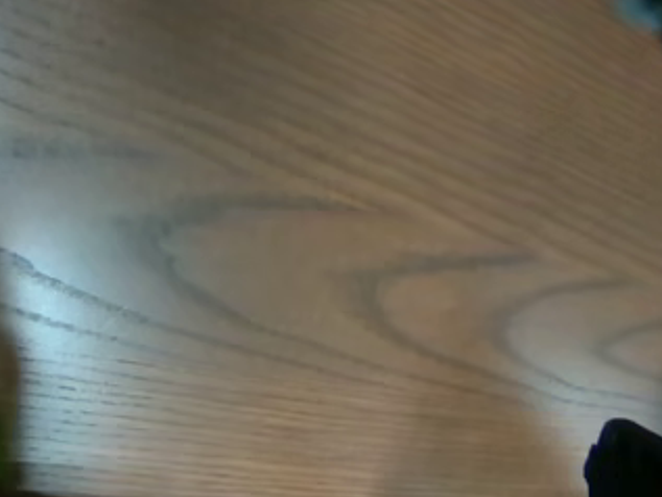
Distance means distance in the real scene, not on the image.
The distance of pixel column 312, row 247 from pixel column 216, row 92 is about 8.9 cm.
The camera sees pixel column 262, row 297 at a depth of 31.1 cm.
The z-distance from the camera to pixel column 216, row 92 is 25.1 cm.
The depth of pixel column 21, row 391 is 28.1 cm.
